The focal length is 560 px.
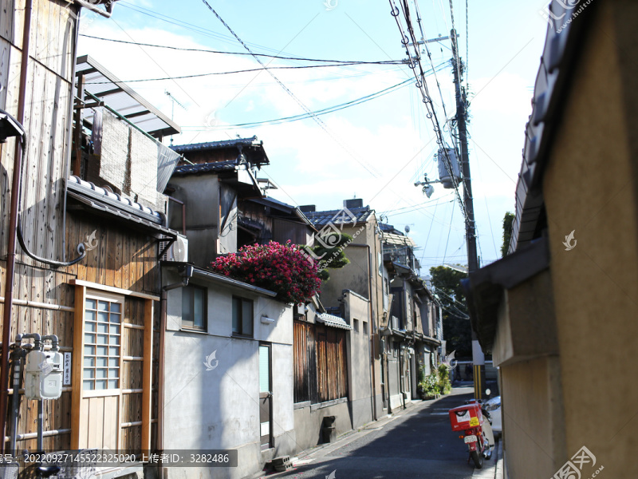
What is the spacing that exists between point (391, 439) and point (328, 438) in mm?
1807

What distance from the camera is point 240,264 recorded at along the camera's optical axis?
12.8 metres

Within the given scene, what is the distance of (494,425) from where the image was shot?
15.8 metres

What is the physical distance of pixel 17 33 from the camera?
23.2 feet

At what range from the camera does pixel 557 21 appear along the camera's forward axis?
2.09 m

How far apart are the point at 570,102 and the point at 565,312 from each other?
0.89 meters

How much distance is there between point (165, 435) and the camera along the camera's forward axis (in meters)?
9.04

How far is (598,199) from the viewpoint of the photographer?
6.88 feet

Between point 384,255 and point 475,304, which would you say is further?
point 384,255

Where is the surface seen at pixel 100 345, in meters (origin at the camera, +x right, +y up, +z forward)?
(-3.07, -1.49, 8.03)

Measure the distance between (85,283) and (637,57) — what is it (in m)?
7.27

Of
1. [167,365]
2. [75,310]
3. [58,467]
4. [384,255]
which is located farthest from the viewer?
[384,255]

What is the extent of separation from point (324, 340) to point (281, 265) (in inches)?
209

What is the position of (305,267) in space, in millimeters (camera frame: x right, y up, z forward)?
(-320, -695, 13855)

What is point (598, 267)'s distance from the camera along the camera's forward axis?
2138 mm

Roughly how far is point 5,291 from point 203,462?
4.95 m

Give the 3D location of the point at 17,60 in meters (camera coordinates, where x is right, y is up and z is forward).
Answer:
(-3.70, 2.19, 7.00)

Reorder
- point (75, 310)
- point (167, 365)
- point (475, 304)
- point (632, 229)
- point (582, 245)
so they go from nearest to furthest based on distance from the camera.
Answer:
1. point (632, 229)
2. point (582, 245)
3. point (475, 304)
4. point (75, 310)
5. point (167, 365)

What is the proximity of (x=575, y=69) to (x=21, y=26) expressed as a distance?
23.4 ft

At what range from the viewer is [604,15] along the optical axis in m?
1.98

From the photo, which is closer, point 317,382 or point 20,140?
point 20,140

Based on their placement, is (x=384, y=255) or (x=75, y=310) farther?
(x=384, y=255)

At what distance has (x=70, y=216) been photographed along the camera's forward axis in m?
7.71
